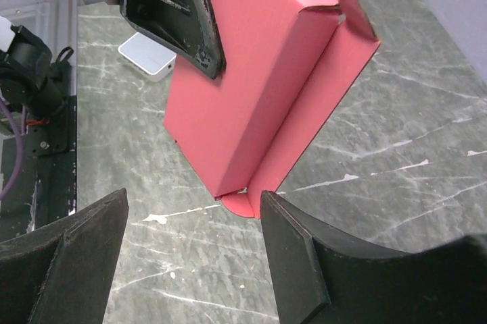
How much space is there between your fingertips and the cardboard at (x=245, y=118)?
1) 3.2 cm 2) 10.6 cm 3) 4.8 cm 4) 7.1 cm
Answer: 3
